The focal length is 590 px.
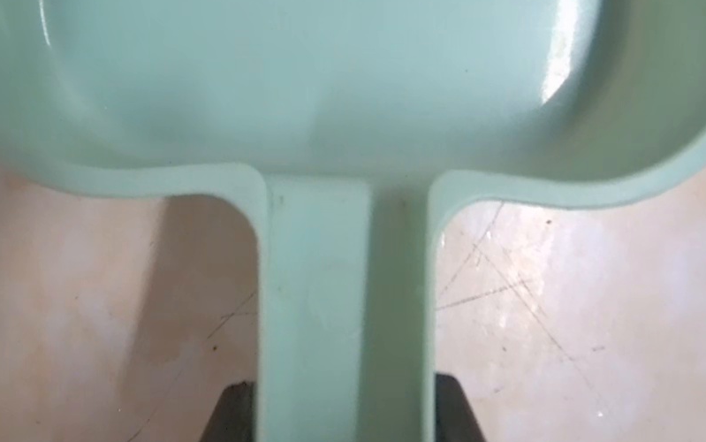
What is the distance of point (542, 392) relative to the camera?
0.14m

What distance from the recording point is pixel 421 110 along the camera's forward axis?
11.9 centimetres

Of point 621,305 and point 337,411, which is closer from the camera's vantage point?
point 337,411

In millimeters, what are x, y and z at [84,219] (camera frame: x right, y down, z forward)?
(-55, -1, 121)

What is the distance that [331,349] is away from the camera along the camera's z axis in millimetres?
85

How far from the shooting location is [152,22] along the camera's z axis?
0.11m

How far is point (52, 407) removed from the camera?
5.05 inches

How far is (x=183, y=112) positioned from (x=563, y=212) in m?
0.08

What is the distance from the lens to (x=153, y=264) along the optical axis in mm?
124

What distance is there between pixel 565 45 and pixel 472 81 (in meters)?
0.02

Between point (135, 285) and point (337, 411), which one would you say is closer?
point (337, 411)

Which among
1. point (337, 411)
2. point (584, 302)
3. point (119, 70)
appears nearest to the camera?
point (337, 411)

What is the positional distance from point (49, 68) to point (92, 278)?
0.133ft

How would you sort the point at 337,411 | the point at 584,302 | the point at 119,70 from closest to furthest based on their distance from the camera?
the point at 337,411, the point at 119,70, the point at 584,302

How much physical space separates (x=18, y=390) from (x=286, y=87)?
7.9cm

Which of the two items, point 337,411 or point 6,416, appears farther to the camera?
point 6,416

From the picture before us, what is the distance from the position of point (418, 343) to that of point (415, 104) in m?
0.05

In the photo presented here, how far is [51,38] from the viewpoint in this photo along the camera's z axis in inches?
4.30

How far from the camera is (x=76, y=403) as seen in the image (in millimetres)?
129

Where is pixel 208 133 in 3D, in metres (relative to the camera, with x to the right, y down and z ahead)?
(-0.029, -0.017, 0.116)

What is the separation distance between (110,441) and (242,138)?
0.06m

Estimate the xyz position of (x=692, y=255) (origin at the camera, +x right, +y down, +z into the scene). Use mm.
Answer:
(73, 5, 135)

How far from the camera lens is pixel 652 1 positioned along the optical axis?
4.48 inches
